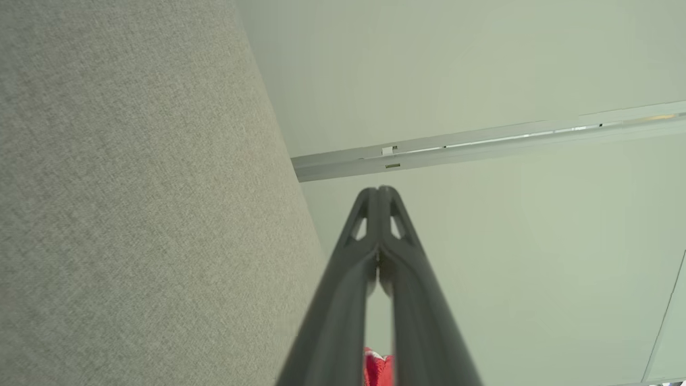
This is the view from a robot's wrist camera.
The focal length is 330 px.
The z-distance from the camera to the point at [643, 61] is 55.4cm.
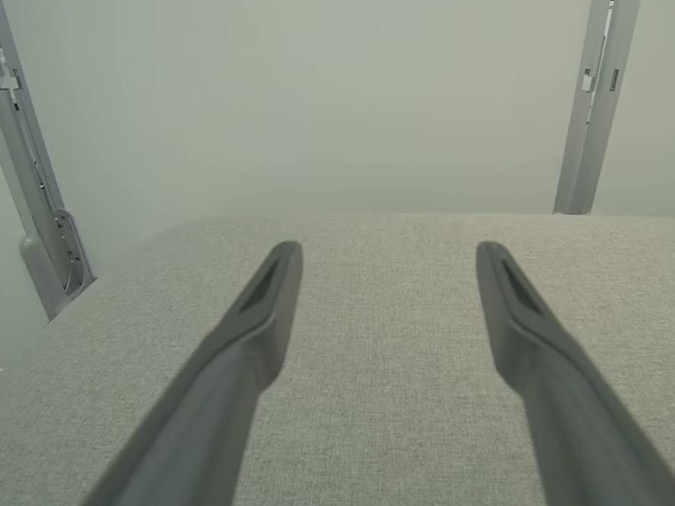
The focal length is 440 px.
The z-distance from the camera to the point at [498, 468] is 23.2cm.
